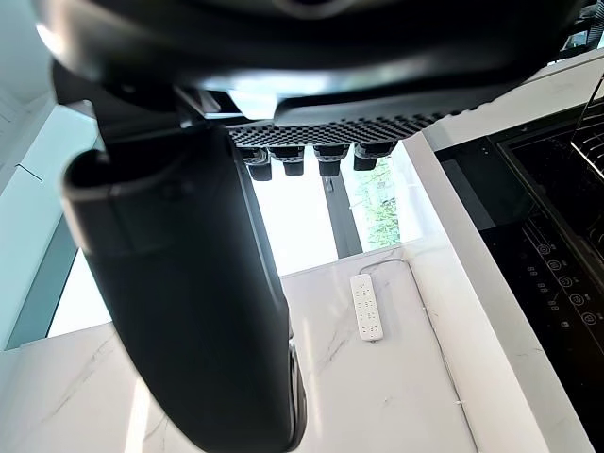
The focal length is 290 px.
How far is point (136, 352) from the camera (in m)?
0.055
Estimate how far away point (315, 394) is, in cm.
85.6
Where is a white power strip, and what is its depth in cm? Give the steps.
Location: (367, 306)
Endpoints: (359, 274), (372, 340)
Apparent size = √((372 − 359)² + (340 − 274)²) = 67 px
True size ≈ 22.1 cm
Depth = focal length × true size ÷ apparent size = 290 × 22.1 ÷ 67 = 95.7 cm
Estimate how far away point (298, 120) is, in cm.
7.5
